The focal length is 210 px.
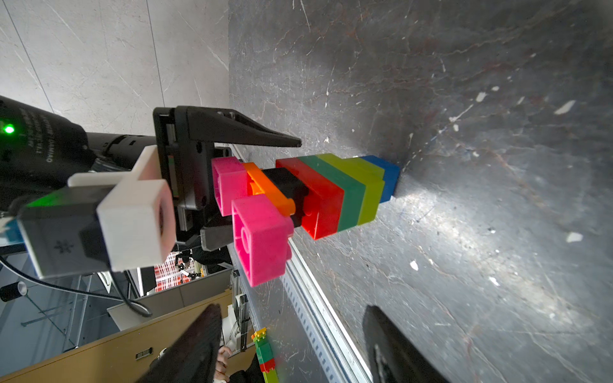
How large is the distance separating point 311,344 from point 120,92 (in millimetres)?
753

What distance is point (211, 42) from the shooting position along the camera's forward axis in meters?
0.620

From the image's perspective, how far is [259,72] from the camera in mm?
433

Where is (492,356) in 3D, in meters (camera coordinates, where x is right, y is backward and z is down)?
(0.142, -0.154, 0.110)

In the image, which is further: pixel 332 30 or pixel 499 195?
pixel 332 30

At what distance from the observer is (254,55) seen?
439 millimetres

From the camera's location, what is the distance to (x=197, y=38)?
0.600 m

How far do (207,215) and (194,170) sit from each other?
0.040 m

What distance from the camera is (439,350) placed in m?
0.188

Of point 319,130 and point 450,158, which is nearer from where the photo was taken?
point 450,158

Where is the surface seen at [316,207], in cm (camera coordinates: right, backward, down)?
(1.4, -14.6, 1.0)

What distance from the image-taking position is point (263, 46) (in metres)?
0.396

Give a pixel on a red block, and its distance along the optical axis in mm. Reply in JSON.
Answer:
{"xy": [332, 195], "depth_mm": 147}

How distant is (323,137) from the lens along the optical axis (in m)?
0.282

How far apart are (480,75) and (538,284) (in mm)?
123

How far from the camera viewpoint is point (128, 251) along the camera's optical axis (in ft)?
0.318

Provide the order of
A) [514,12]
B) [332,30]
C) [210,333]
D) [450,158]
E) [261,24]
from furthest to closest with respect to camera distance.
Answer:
[261,24], [332,30], [450,158], [514,12], [210,333]

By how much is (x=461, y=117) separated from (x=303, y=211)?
12.5cm
